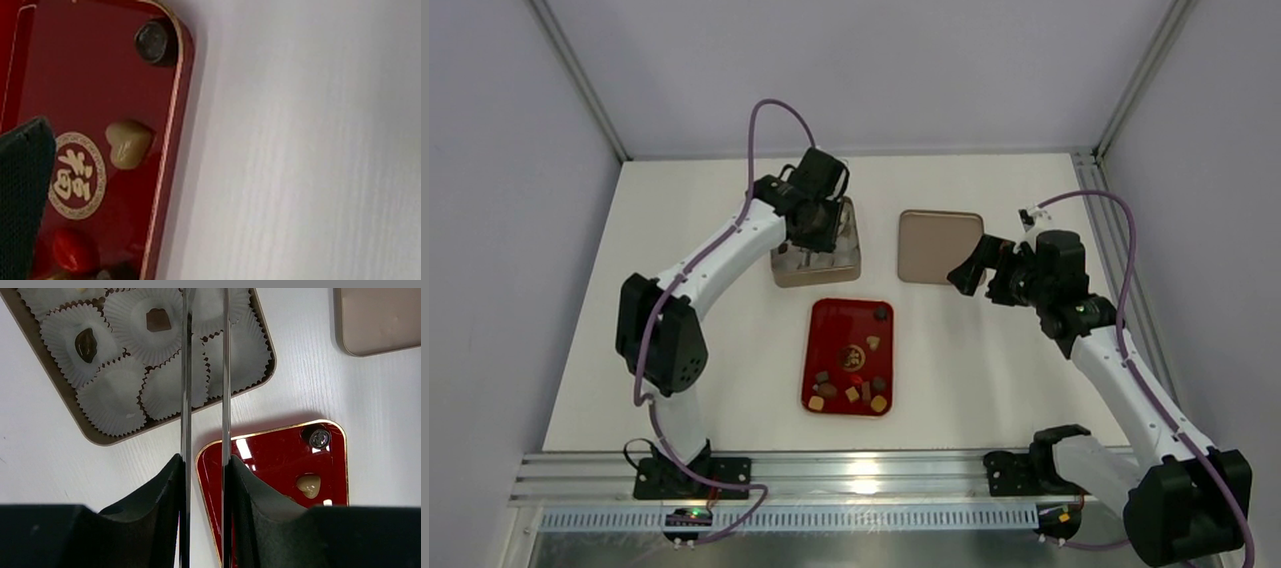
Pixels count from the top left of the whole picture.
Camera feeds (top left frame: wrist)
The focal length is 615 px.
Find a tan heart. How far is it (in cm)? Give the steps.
Location: (128, 142)
Edge pixels: (129, 121), (129, 169)
Size in pixels = 169 - 121 = 48 px
True size ≈ 2.8 cm
Distance = focal length * true size / size in pixels = 615 * 2.8 / 48 = 35.9 cm
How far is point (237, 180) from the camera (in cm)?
33.2
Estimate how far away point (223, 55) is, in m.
0.34
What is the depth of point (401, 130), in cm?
28.8
